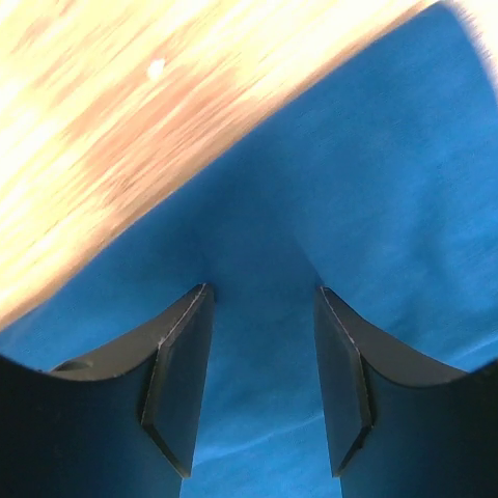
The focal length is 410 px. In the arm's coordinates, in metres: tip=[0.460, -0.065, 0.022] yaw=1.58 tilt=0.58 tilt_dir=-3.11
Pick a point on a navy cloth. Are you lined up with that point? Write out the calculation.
Navy cloth: at (374, 191)
Where the gripper would land: (260, 293)
Gap right in the image ≈ 0.038 m
Gap up in the image ≈ 0.039 m
Image right, in the arm's axes = (cos(yaw), sin(yaw)) = (cos(1.58), sin(1.58)) = (-0.009, 1.000)
Image up, in the arm's axes = (-sin(yaw), cos(yaw)) = (-1.000, -0.009)
Move = gap right × image right + gap up × image up = 0.038 × (-0.009, 1.000) + 0.039 × (-1.000, -0.009) = (-0.039, 0.038) m
Target = tip + move = (0.460, -0.065) + (-0.039, 0.038) = (0.421, -0.027) m
Distance to move = √((-0.039)² + 0.038²) = 0.054 m
Lined up (within 0.02 m)? 0.054 ≥ 0.02, so no
